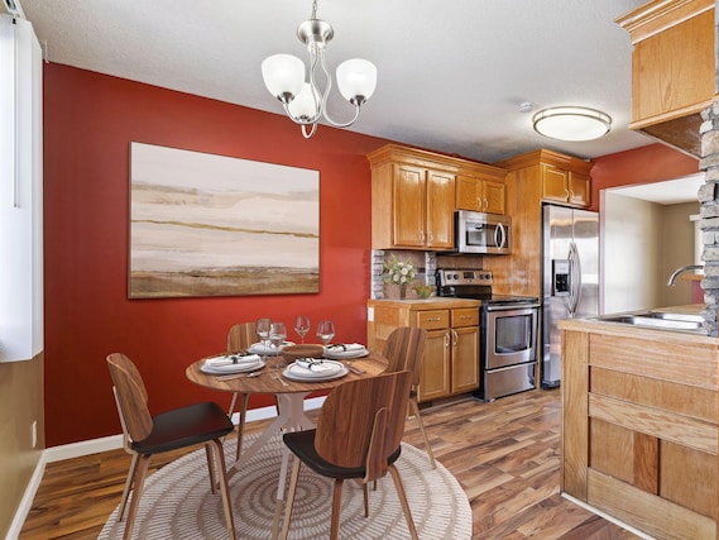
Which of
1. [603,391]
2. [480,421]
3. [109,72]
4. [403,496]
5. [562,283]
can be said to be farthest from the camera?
[562,283]

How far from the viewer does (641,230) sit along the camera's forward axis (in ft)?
18.2

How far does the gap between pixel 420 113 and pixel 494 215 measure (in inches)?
60.4

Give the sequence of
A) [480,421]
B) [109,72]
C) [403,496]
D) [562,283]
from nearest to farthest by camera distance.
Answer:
1. [403,496]
2. [109,72]
3. [480,421]
4. [562,283]

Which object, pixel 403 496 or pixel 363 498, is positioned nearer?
pixel 403 496

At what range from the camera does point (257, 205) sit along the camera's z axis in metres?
3.29

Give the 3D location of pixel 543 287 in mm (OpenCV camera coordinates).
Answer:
(1938, 186, 4222)

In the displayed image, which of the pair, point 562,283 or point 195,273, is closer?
point 195,273

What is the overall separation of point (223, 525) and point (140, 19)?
8.58ft

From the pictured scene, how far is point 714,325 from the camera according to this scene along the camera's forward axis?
167 cm

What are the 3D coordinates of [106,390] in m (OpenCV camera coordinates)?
(-1.71, 0.81, 2.74)

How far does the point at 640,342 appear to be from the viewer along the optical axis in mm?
1861

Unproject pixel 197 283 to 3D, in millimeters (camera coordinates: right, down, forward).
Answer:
(-1216, 105, 3049)

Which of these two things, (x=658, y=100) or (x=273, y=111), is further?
(x=273, y=111)

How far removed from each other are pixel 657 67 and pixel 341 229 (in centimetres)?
251

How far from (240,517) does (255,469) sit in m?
0.49

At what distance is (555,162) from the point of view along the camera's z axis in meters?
4.31

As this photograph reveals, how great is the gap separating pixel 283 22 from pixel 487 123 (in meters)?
2.16

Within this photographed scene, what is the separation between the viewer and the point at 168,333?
2.97m

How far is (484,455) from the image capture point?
2644 millimetres

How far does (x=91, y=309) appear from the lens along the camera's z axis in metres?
2.72

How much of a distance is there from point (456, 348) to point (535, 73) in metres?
2.28

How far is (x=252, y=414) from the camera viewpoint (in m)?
3.27
